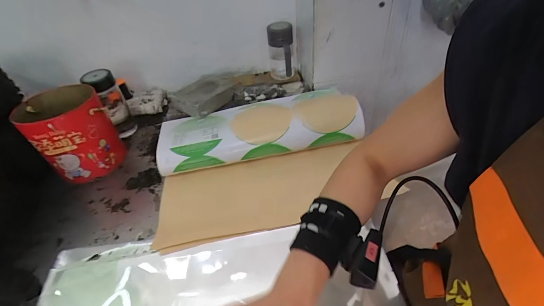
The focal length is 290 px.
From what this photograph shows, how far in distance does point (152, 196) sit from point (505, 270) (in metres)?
0.633

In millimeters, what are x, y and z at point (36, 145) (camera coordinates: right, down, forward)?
(-513, -16, 624)

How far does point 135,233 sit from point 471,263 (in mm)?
572

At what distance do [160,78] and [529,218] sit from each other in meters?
1.124

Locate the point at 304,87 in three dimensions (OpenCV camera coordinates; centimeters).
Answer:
(9.9, -20.0, 86.9)

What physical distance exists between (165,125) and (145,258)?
36.3 centimetres

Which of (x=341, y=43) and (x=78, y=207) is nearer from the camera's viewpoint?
(x=78, y=207)

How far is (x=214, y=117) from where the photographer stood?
29.47 inches

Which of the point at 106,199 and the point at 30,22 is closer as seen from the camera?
the point at 106,199

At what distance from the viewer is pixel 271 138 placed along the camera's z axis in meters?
0.707

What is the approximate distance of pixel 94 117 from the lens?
2.141ft

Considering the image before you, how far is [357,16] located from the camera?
30.74 inches

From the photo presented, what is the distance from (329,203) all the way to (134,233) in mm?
432

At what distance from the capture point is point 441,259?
421 mm

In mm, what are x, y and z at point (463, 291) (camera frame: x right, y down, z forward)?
(176, 128, 263)

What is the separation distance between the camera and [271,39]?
2.753 feet

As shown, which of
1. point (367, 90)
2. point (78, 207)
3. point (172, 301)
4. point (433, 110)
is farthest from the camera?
point (367, 90)

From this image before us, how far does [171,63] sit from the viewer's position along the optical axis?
0.979 meters

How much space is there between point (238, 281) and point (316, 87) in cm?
56.4

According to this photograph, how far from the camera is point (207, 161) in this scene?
677 millimetres

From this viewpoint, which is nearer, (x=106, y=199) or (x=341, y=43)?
(x=106, y=199)

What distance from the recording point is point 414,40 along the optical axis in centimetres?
79.4

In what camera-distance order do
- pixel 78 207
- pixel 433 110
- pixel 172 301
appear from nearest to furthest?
pixel 433 110, pixel 172 301, pixel 78 207
